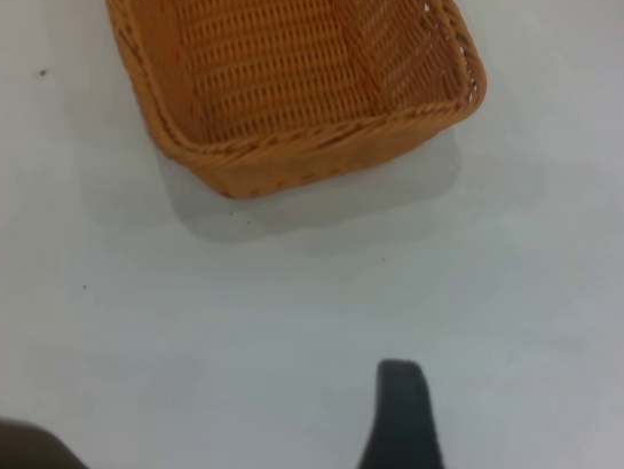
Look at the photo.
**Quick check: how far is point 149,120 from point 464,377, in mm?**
about 241 mm

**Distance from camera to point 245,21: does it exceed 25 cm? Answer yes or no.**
yes

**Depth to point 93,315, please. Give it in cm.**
about 42.8 cm

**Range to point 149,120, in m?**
about 0.382 m

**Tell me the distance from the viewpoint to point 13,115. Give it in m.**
about 0.485 m

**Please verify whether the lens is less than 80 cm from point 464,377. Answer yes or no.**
yes

